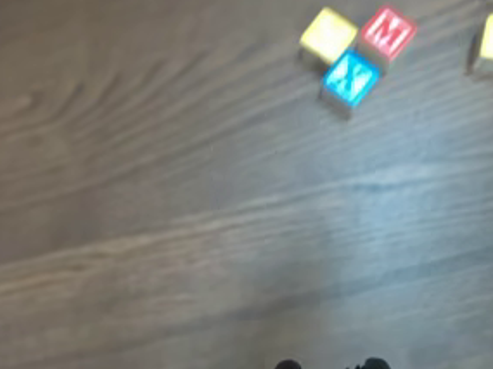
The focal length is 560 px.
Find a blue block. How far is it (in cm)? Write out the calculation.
Position in the image: (352, 77)
Edge pixels: (336, 98), (365, 59)
Size in the image = √((365 − 336)² + (98 − 59)²) = 49 px
Real size ≈ 3.4 cm
Depth = focal length × real size ÷ size in the image = 560 × 3.4 ÷ 49 = 38.9 cm
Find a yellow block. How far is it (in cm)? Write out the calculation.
Position in the image: (329, 35)
Edge pixels: (315, 54), (342, 18)
Size in the image = √((342 − 315)² + (54 − 18)²) = 45 px
Real size ≈ 3.2 cm
Depth = focal length × real size ÷ size in the image = 560 × 3.2 ÷ 45 = 39.8 cm
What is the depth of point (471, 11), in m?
0.43
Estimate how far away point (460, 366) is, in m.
0.39
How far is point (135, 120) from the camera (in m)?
0.42
